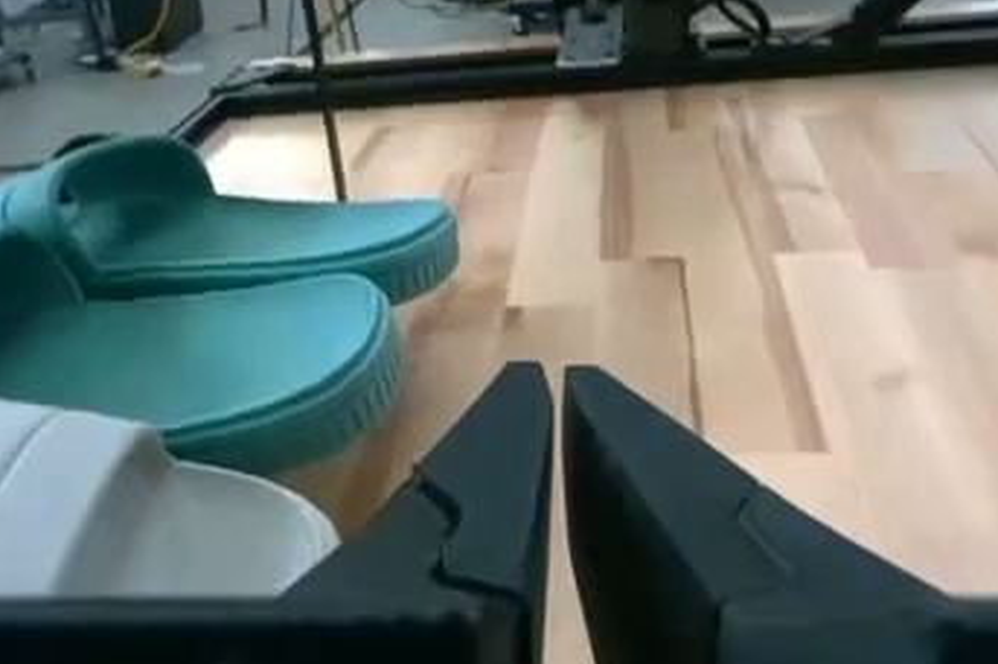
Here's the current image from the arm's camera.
In this image, the teal slide at column 120, row 205 sits on the gripper's left.
The approach depth from the fingertips to the teal slide at column 120, row 205 is about 30.1 cm.
